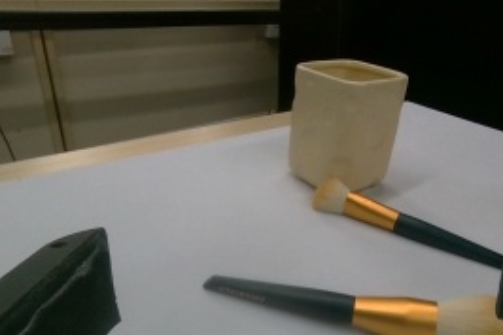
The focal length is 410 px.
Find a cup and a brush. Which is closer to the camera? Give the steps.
Cup: at (348, 91), depth ≈ 33.5 cm
Brush: at (454, 328), depth ≈ 21.8 cm
Comparison: 21.8 < 33.5
Closer to the camera: brush
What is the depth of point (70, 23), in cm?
96.8
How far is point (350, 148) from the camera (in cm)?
35.9
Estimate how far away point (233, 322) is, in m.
0.25
